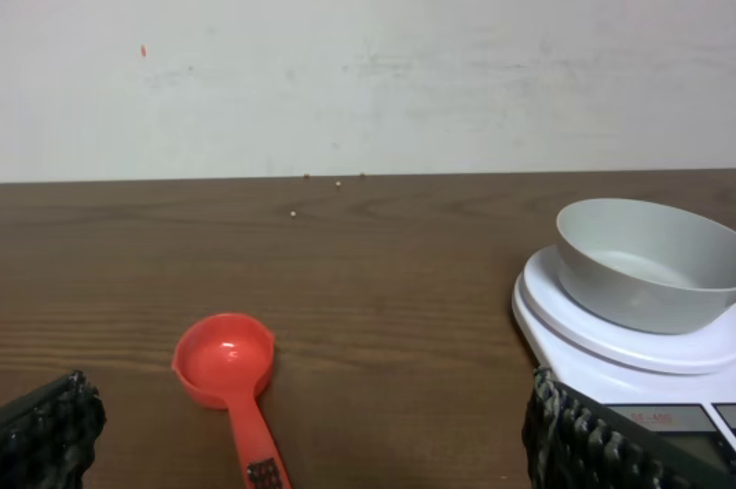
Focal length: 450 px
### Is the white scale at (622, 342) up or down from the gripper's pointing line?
For pointing at the white scale at (622, 342), the required vertical shift in the end effector's frame is down.

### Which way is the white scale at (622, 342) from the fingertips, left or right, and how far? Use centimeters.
Estimate: 19.6 cm to the right.

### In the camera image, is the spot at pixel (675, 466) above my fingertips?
No.

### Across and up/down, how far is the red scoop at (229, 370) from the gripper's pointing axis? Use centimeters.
To line the gripper up with the red scoop at (229, 370) in its own frame, it should move 5.8 cm to the left and 13.4 cm down.

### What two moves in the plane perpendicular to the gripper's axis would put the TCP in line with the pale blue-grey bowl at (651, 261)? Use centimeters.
It's 26.0 cm to the right and 8.9 cm down in the gripper's frame.

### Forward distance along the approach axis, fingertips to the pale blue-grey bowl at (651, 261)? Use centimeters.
23.3 cm more.

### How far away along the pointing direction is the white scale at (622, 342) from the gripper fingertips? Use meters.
About 0.157 m along the axis.

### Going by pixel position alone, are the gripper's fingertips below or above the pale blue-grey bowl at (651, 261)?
In the image, the gripper's fingertips are below the pale blue-grey bowl at (651, 261).

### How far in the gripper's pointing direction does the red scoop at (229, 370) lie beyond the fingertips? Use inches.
I'd say 6.4 in.

